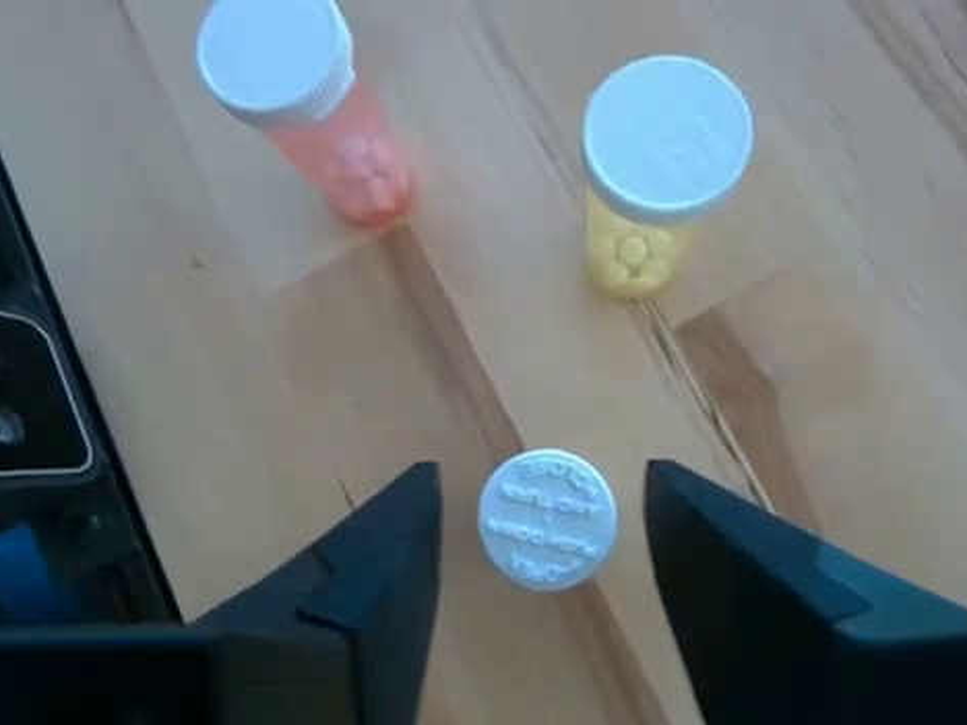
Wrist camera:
To avoid the yellow bottle located at (656, 170), the gripper should sidestep left.
In image terms, to be aligned with the gripper, the pink bottle located at (308, 108) must travel to the right.
To reach the white-capped bottle located at (544, 515), the pink bottle located at (308, 108) would have to move horizontally in the image, toward the right.
